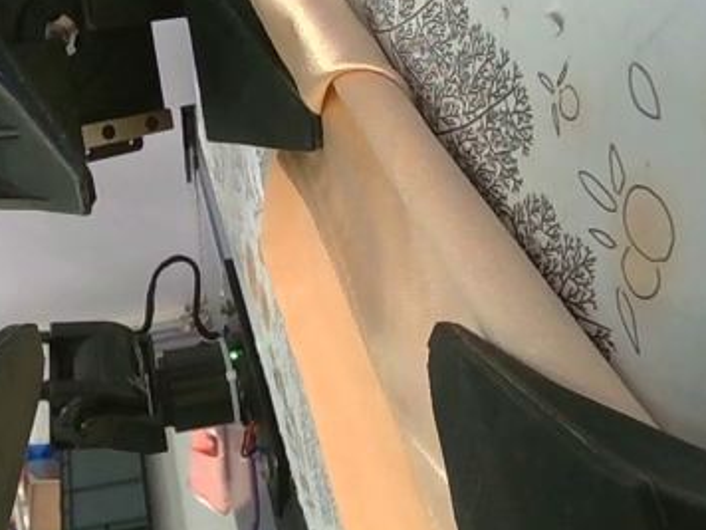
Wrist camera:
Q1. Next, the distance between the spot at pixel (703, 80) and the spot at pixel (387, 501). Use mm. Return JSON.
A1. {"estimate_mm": 164}

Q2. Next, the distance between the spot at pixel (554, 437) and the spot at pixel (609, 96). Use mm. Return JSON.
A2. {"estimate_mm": 51}

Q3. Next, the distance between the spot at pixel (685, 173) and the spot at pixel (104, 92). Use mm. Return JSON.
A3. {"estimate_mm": 249}

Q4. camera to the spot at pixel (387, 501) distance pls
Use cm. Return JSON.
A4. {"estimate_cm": 23.2}

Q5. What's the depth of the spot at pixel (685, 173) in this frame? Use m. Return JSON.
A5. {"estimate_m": 0.105}

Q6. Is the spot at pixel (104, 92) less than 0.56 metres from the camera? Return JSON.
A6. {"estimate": true}

